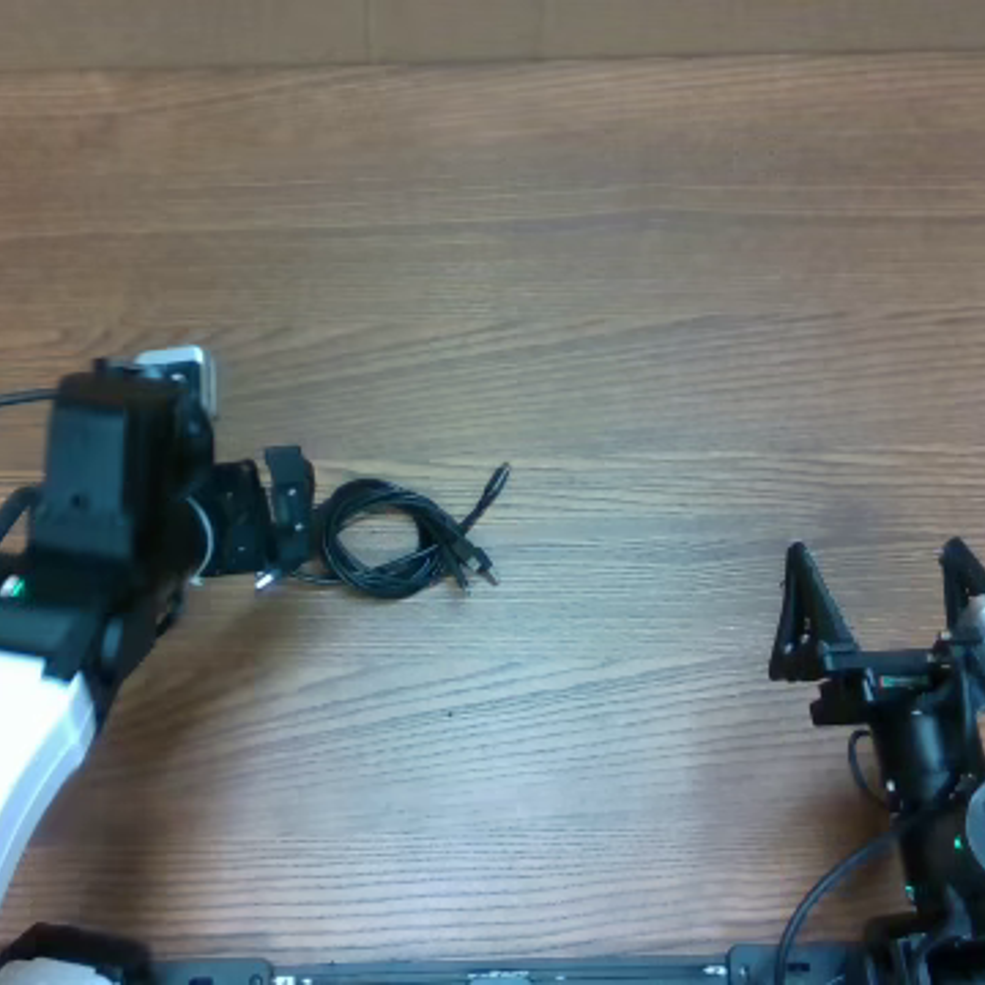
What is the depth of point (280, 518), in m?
0.712
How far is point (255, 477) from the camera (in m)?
0.693
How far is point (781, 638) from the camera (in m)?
0.734
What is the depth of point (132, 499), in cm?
59.3
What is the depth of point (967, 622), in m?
0.753
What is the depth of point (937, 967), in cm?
63.7
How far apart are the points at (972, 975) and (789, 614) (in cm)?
21.1
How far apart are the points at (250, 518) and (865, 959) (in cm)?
42.3
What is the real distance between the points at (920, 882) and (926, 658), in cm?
11.9
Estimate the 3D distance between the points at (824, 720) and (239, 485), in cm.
35.9
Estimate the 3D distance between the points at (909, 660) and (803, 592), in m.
0.076
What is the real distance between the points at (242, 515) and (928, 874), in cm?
41.4
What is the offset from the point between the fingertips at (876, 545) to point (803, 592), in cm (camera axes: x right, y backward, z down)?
-4.8, 1.2, 2.7
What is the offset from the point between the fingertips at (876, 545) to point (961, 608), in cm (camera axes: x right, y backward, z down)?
5.3, -0.5, 3.8
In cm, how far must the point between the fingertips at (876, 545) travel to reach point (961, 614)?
6.7
